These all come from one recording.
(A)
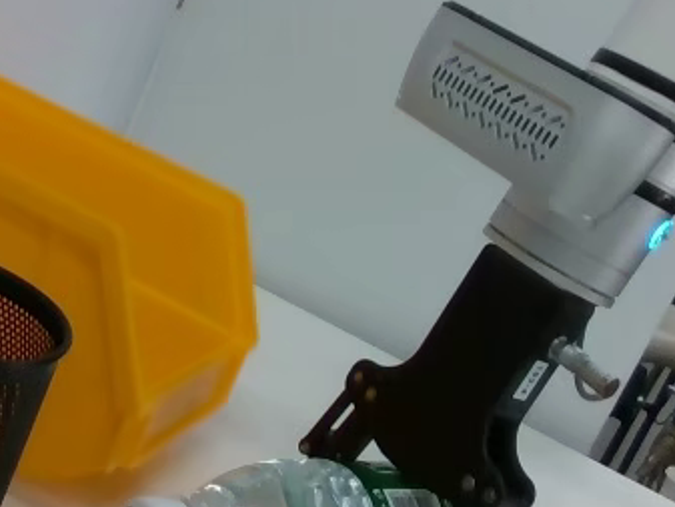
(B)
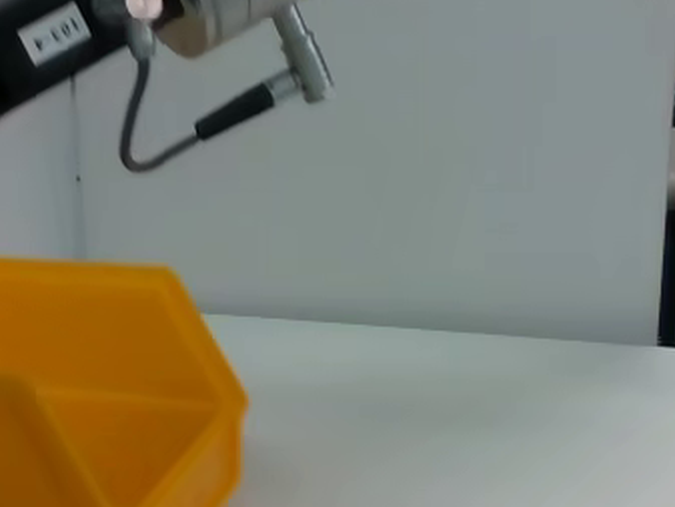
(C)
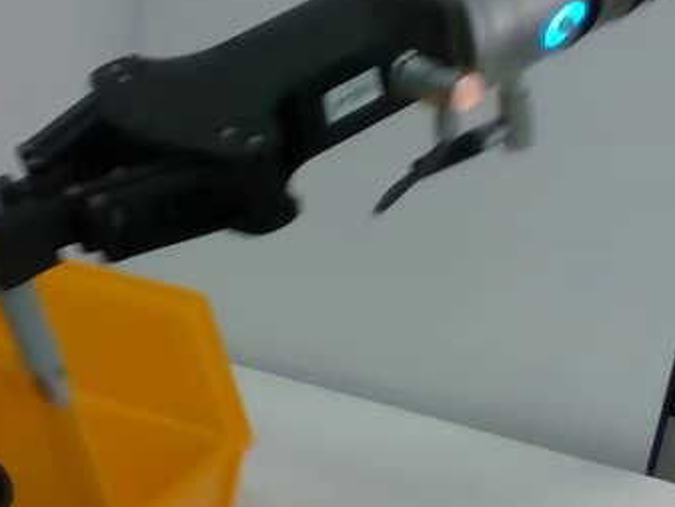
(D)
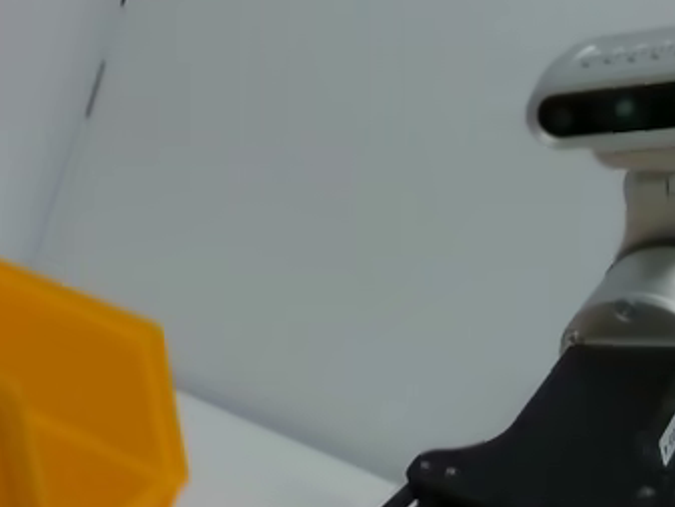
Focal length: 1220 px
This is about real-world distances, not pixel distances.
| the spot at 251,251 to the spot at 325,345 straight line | 3.3 inches |
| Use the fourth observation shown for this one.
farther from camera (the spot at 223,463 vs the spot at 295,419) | The spot at 295,419 |
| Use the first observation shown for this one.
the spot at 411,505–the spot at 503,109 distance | 6.2 inches |
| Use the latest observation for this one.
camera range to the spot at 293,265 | 33.1 inches |
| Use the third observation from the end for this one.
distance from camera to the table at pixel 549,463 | 24.4 inches |
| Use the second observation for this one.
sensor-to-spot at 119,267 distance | 21.1 inches |
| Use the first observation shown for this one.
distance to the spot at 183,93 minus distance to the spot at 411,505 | 16.5 inches |
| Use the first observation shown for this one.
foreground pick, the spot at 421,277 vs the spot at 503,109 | The spot at 503,109 |
